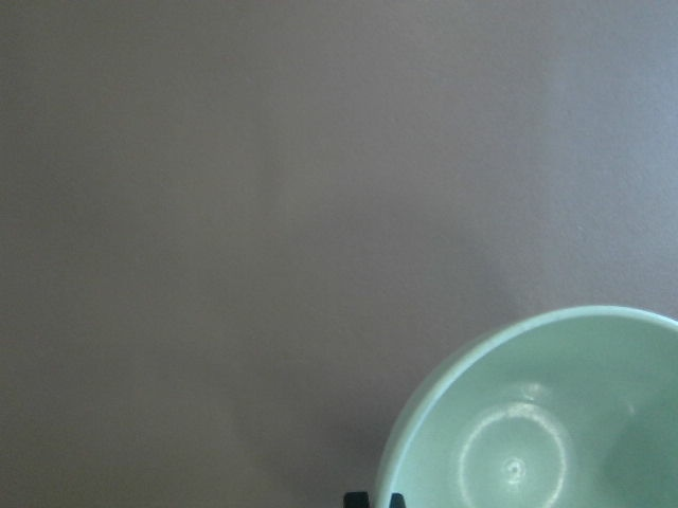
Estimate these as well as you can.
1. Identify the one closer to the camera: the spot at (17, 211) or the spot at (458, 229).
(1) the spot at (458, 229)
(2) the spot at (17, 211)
(2) the spot at (17, 211)
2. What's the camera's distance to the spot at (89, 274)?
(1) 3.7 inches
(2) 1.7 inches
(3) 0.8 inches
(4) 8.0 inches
(4) 8.0 inches
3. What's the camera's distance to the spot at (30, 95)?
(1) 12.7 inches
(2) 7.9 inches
(2) 7.9 inches
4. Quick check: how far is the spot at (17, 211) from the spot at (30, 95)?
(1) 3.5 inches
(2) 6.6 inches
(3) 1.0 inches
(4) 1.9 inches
(4) 1.9 inches
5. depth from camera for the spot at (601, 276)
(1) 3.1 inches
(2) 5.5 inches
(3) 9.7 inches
(3) 9.7 inches
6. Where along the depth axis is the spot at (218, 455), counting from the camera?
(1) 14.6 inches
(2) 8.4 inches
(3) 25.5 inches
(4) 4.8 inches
(2) 8.4 inches
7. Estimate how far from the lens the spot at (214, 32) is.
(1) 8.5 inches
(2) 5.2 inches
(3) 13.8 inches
(1) 8.5 inches
